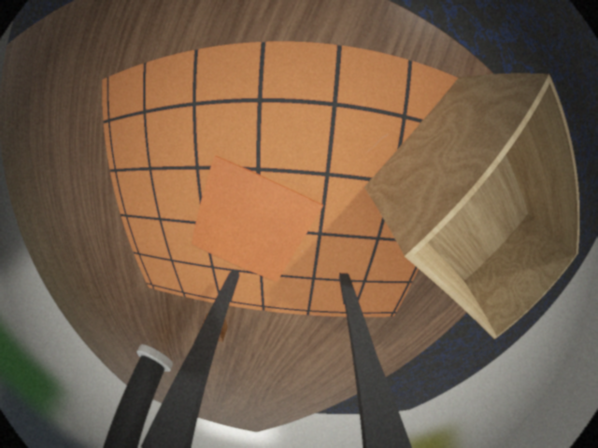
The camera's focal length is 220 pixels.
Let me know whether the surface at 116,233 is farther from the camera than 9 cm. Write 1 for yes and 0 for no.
1
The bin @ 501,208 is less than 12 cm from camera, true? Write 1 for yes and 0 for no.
0
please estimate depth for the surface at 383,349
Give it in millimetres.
273 mm
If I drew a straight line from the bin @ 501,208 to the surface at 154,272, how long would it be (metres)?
0.386 m
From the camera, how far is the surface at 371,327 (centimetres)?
24.2 cm
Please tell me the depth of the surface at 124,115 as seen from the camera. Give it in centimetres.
13.1 cm
